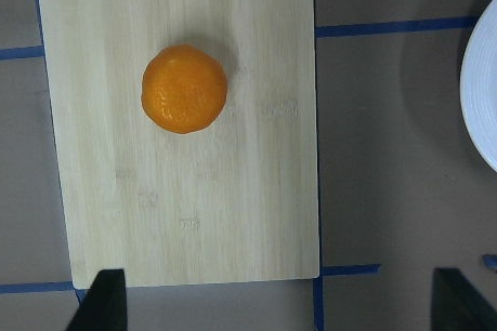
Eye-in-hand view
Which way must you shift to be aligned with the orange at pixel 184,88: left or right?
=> Relative to the gripper, the orange at pixel 184,88 is on the left.
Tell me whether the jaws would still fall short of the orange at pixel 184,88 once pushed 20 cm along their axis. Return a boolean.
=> True
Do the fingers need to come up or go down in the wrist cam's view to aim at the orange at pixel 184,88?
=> For the jaws to point directly at the orange at pixel 184,88, the camera frame direction is up.
